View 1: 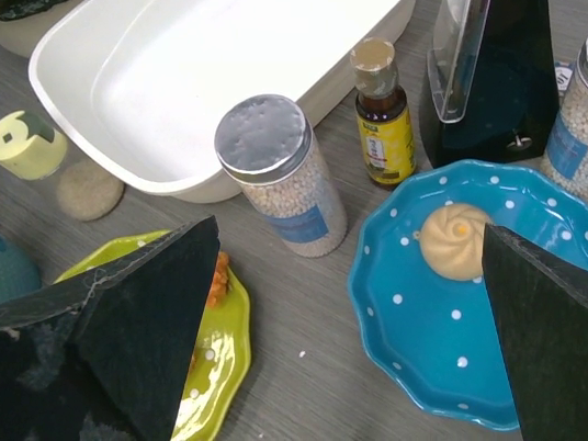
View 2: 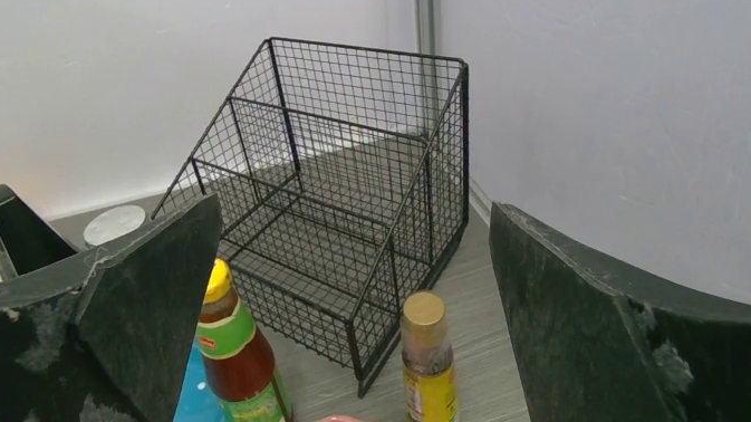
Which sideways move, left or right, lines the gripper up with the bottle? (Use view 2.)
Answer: Left.
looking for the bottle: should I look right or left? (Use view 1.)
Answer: Right.
